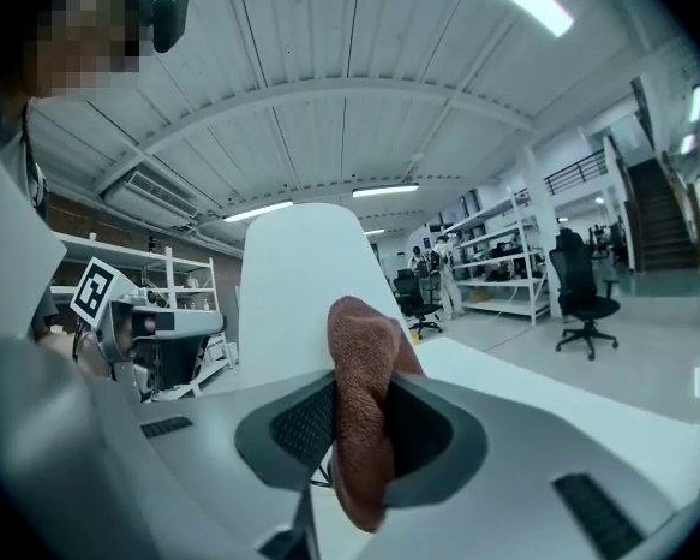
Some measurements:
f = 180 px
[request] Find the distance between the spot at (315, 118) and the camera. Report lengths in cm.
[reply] 161
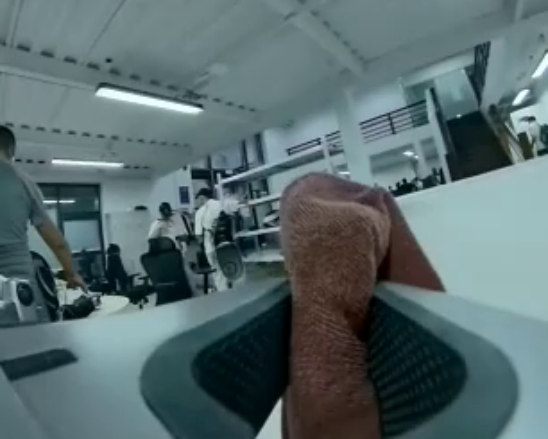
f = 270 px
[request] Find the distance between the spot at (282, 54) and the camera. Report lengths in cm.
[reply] 263
